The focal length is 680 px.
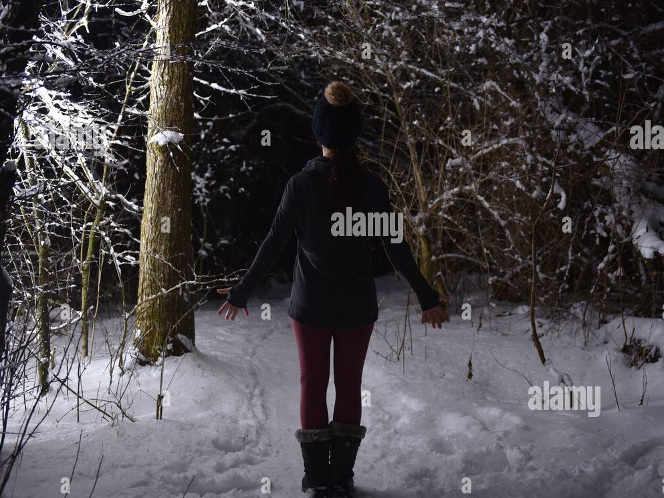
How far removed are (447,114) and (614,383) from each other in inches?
152

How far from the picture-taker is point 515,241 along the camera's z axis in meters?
7.89

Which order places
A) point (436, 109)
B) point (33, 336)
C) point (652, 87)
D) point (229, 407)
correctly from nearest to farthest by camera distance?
point (33, 336) → point (229, 407) → point (652, 87) → point (436, 109)

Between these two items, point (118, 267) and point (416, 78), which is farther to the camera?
point (416, 78)

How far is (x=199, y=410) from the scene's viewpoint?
17.0 ft

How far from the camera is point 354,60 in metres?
7.38

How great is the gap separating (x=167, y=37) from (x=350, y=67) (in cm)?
283

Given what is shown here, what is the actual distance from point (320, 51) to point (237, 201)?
3.52m

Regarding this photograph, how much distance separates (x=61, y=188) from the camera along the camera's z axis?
6657mm

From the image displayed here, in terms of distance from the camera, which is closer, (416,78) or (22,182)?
(22,182)

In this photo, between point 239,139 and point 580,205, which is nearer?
point 580,205

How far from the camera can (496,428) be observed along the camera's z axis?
466cm

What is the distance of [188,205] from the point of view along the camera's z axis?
20.9 ft

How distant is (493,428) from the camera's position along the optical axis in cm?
466

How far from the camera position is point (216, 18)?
27.4ft

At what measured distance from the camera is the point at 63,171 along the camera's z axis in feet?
20.0

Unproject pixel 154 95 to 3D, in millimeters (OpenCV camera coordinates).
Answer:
(-1575, -1370, 6191)

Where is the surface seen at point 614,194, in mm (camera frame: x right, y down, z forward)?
(2866, -549, 6785)

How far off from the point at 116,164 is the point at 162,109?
1148 millimetres

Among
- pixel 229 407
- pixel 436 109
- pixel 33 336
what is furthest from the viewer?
pixel 436 109

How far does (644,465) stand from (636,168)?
3.67m

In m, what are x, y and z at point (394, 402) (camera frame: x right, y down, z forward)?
(0.50, 1.22, 5.41)

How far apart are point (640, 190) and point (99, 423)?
542 cm
